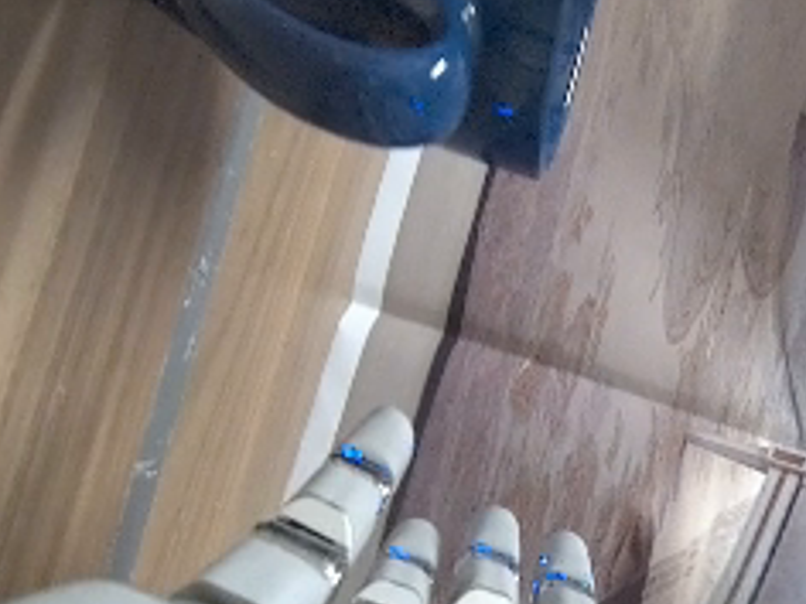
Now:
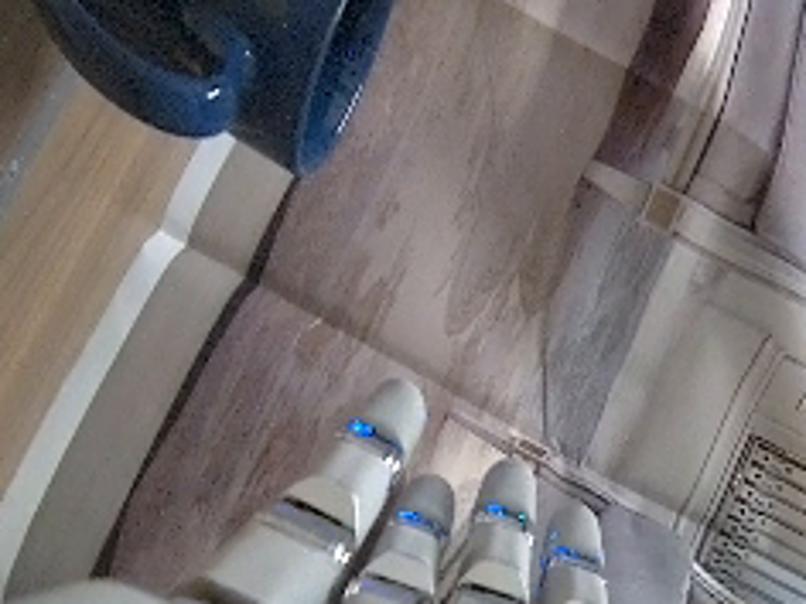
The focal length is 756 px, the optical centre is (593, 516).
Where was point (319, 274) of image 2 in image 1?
[521, 310]
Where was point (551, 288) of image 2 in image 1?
[782, 260]
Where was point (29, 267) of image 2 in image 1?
[235, 378]
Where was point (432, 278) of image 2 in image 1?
[640, 283]
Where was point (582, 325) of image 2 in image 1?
out of view
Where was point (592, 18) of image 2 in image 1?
out of view
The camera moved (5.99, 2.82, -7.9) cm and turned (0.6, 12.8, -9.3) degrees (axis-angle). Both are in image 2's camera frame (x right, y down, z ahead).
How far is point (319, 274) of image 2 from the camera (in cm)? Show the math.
Same point in image 1: (521, 310)
Lens distortion: small, but non-square pixels can throw off triangulation
Depth ≈ 49.3 cm
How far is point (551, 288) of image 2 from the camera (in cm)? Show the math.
Same point in image 1: (782, 260)
Lens distortion: small, but non-square pixels can throw off triangulation
Depth ≈ 54.1 cm
